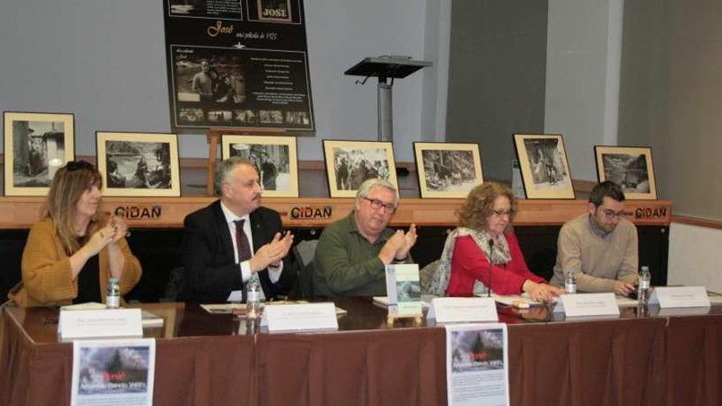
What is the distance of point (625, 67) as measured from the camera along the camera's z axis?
630cm

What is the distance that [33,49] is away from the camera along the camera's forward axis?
874cm

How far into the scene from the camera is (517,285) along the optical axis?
142 inches

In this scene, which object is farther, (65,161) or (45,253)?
(65,161)

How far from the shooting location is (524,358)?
293cm

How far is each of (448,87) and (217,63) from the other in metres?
4.18

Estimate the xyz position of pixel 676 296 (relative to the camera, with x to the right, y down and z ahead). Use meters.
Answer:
(1.21, 0.36, 3.44)

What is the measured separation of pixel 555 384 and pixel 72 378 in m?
1.55

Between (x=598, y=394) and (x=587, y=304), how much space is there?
1.03 feet

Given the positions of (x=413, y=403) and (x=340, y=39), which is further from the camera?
(x=340, y=39)

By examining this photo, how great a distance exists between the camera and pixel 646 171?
5.57m

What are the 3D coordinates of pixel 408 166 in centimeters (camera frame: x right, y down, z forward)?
(49, -38, 939)

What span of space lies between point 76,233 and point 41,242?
15 cm

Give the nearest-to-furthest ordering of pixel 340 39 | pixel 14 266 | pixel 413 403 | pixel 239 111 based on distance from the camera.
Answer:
pixel 413 403, pixel 14 266, pixel 239 111, pixel 340 39

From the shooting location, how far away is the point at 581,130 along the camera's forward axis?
6660mm

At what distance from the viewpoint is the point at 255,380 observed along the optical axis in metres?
2.60

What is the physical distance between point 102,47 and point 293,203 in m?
5.00

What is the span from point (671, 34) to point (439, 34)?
398 cm

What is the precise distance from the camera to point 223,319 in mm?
2844

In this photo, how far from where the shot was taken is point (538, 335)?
116 inches

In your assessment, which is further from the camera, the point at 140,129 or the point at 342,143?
the point at 140,129

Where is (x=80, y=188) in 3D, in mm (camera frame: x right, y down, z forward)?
(-1019, -54, 3262)

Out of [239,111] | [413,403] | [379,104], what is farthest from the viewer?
[379,104]
